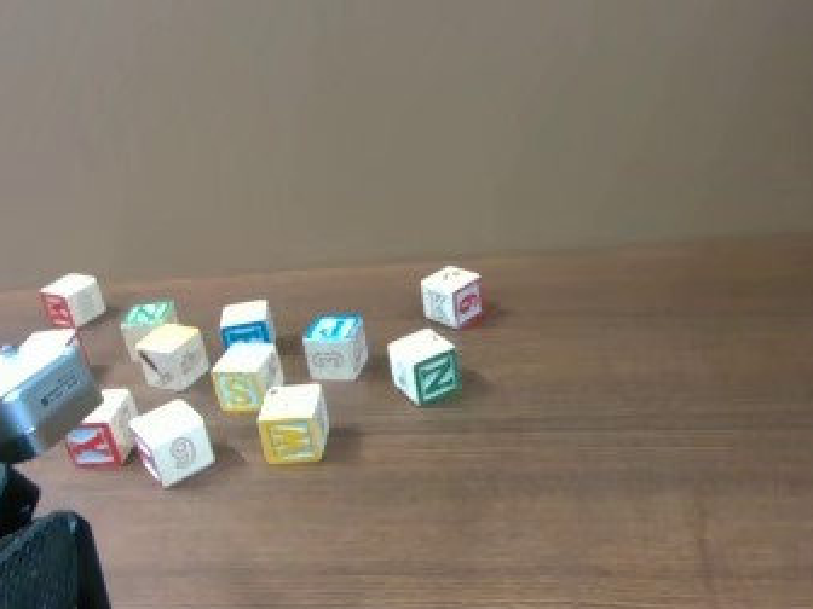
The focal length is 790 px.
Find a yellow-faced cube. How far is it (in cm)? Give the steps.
Pixel: (293, 419)
Endpoints: (292, 387), (292, 462)
Size in the image = 462 − 387 = 75 px
True size ≈ 4.0 cm
Distance = focal length × true size ÷ size in the image = 790 × 4.0 ÷ 75 = 42.1 cm
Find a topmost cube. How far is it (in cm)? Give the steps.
Pixel: (453, 288)
Endpoints: (422, 297), (482, 297)
Size in the image = 482 − 422 = 60 px
True size ≈ 4.1 cm
Distance = focal length × true size ÷ size in the image = 790 × 4.1 ÷ 60 = 54.0 cm
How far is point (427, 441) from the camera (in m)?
0.425
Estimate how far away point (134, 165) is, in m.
0.630
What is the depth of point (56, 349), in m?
0.269
